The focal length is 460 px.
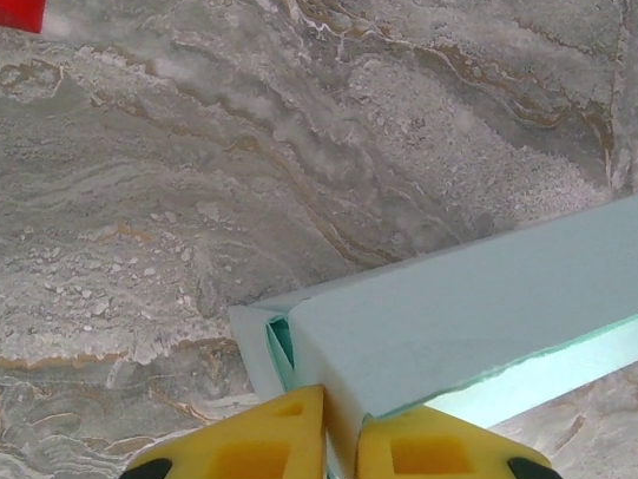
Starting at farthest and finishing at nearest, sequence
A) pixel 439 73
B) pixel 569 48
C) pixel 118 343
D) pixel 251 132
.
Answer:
pixel 569 48 > pixel 439 73 > pixel 251 132 > pixel 118 343

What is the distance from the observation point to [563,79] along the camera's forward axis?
260 millimetres

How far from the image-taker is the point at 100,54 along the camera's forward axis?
191mm

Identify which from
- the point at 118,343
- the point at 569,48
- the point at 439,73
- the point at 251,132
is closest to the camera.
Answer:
the point at 118,343

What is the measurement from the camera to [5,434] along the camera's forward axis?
0.173 meters

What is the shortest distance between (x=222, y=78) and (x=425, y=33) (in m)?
0.108

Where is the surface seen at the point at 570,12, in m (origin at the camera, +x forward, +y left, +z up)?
(0.265, -0.147, 0.133)

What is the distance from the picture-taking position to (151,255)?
0.191 metres

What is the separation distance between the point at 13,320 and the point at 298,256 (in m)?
0.114

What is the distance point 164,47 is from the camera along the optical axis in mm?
198

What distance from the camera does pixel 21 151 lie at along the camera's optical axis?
0.592 ft

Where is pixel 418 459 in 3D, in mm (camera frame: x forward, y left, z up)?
(71, -15, -34)

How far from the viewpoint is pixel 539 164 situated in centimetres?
25.1

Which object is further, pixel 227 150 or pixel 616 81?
pixel 616 81

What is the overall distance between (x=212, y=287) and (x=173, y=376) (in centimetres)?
4.0

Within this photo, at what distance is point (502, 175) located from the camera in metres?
0.244

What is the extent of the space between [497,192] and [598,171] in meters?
0.073

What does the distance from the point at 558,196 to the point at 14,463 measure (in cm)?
28.1

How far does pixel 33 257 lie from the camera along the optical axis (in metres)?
0.179

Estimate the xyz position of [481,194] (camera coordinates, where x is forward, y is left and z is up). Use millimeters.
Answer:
(239, -85, 24)

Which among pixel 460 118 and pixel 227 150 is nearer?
pixel 227 150

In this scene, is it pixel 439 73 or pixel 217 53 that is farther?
pixel 439 73

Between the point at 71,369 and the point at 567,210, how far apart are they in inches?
10.08
